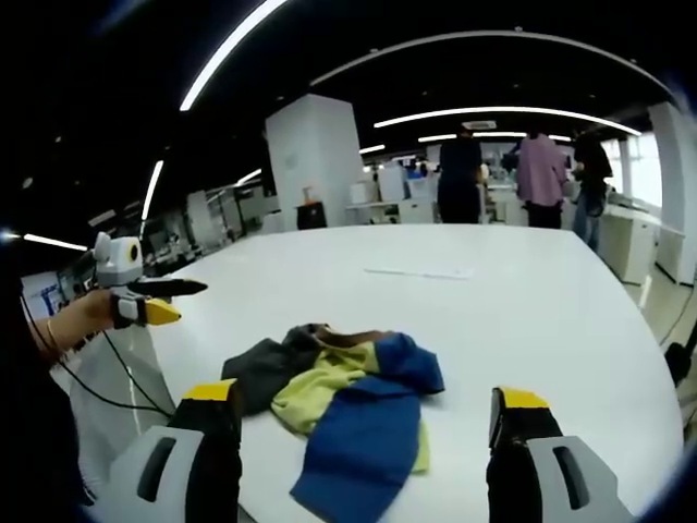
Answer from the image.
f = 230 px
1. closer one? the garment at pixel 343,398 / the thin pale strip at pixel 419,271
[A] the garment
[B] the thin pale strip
A
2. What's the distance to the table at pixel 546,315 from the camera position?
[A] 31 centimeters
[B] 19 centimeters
A
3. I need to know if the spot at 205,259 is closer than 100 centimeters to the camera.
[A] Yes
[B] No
B
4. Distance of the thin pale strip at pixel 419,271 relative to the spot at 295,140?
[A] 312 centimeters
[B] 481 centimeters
A
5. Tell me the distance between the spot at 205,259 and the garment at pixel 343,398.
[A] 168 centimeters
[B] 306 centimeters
A
